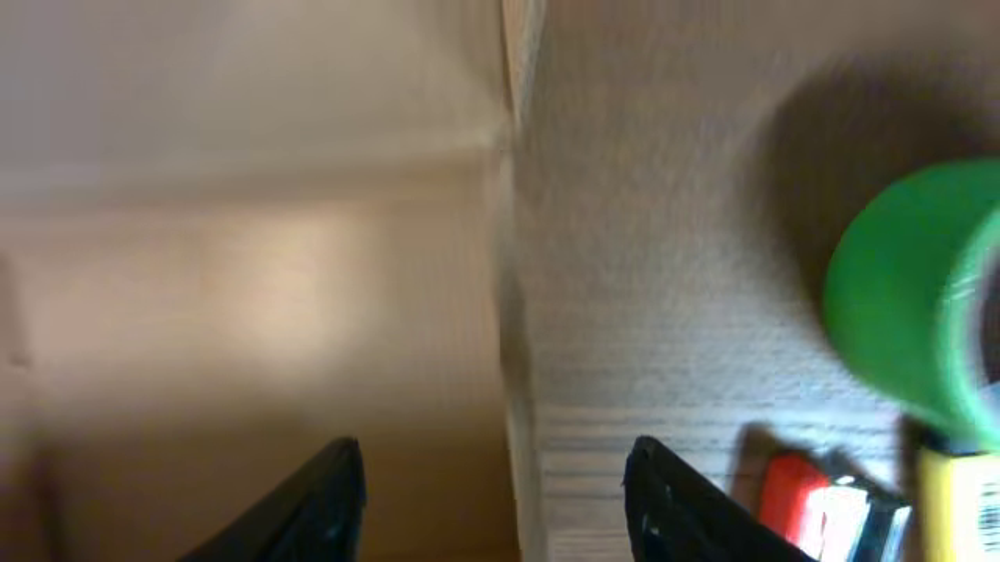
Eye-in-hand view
To get my fingers lined up with the tape roll @ x=911, y=306, which way and how far do I move sideways in millimeters? Answer in JSON. Use signs: + is right. -> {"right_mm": 114}
How far ahead of your fingertips is the tape roll @ x=911, y=306, counting only the way the gripper faces in millimeters? Answer in JSON. -> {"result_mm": 51}
Give the vertical distance between the gripper's pointing direction and the tape roll @ x=911, y=306 in the hand-mounted camera view. Report lengths in millimeters. Answer in JSON. Count down as positive. -> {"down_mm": -5}
